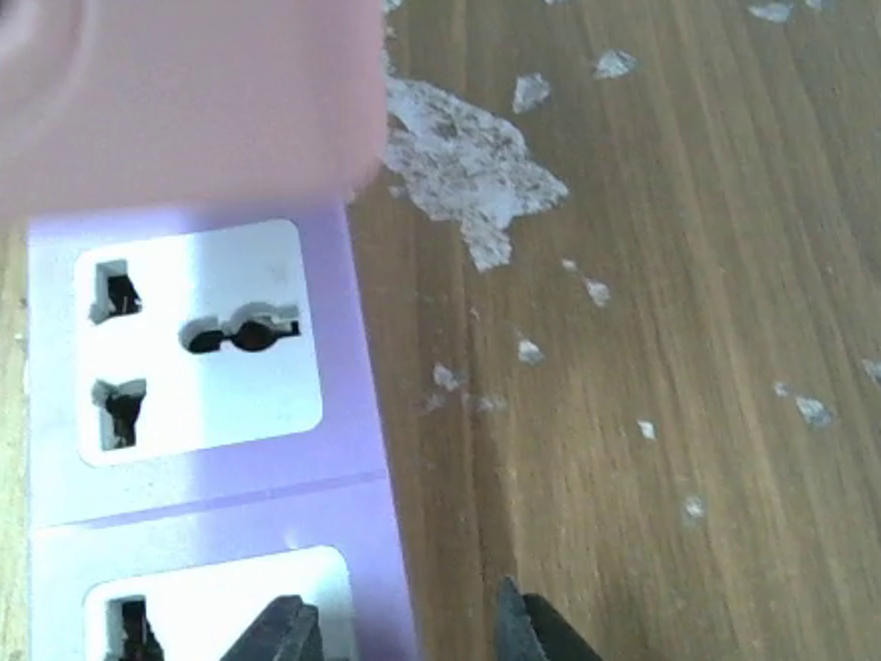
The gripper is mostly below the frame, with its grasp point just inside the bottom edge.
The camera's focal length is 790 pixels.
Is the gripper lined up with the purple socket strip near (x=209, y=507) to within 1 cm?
no
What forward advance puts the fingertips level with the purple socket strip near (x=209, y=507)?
1.2 cm
